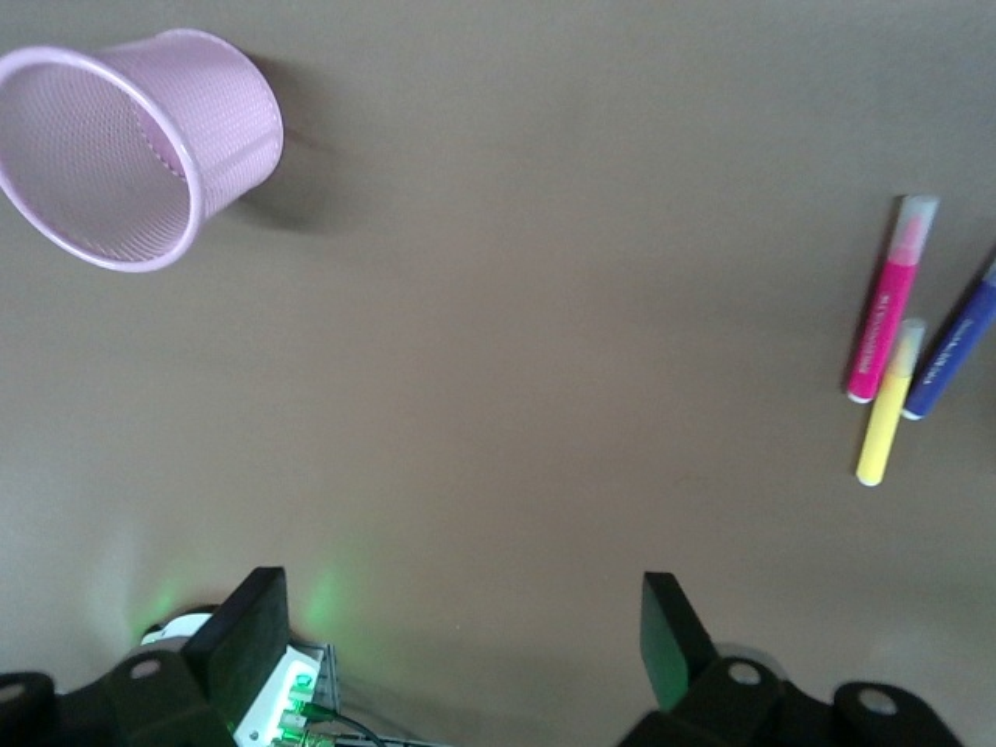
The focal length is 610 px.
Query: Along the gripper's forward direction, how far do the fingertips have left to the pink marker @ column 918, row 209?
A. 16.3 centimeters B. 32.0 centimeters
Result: A.
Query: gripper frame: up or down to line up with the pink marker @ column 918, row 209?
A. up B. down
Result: A.
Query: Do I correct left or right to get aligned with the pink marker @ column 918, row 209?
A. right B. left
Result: A.
